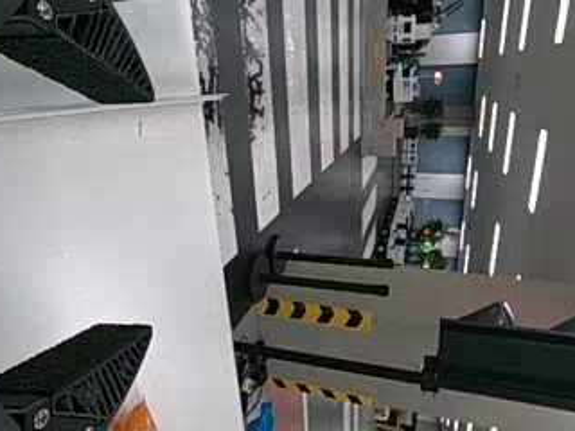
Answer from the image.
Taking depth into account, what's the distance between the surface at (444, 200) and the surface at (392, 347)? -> 12.17 m
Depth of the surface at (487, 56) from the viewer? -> 10.74 m
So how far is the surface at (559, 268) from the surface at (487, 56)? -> 8.47 m
